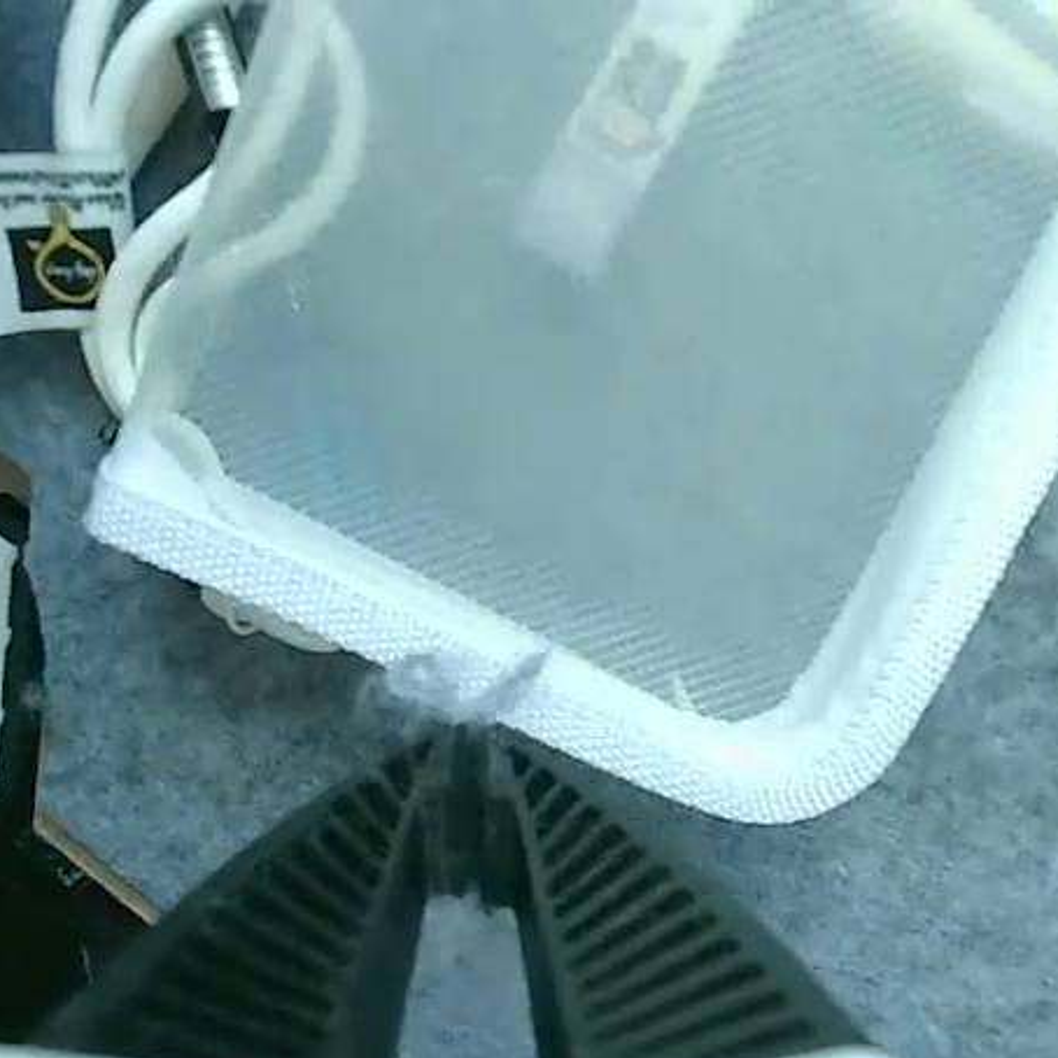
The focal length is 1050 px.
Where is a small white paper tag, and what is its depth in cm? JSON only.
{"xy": [40, 220], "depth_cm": 17.6}
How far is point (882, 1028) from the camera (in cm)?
19.2
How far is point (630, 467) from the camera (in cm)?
18.4
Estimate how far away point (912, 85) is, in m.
0.172
